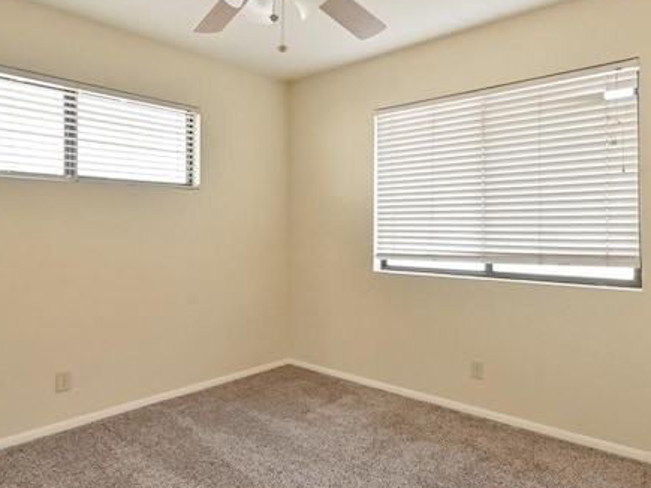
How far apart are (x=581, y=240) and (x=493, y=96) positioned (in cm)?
104

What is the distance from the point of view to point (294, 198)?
4.16 meters

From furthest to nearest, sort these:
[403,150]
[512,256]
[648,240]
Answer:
[403,150] > [512,256] > [648,240]

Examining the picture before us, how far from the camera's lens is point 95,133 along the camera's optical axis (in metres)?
2.91

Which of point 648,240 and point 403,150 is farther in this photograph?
point 403,150

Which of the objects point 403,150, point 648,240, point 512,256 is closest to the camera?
point 648,240

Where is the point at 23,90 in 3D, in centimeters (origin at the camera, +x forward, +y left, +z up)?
(260, 173, 88)

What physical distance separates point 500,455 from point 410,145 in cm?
205

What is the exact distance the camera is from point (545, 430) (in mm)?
2794

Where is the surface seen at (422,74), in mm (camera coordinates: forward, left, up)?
(3264, -689, 1209)

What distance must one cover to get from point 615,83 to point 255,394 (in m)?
3.02

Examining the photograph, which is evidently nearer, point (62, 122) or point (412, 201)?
point (62, 122)

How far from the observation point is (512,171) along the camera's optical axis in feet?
9.47

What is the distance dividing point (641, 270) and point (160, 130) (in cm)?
310

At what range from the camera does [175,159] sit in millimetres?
3370

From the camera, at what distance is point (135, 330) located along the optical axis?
3.15m

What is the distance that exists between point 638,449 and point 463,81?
235cm

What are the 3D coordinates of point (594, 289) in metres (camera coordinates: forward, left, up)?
(2.62, -1.50, -0.25)

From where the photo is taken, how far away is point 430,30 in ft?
9.91

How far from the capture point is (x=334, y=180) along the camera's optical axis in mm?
3835

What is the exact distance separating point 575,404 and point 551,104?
68.7 inches

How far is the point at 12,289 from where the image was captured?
2592 millimetres

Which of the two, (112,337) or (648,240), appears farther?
(112,337)
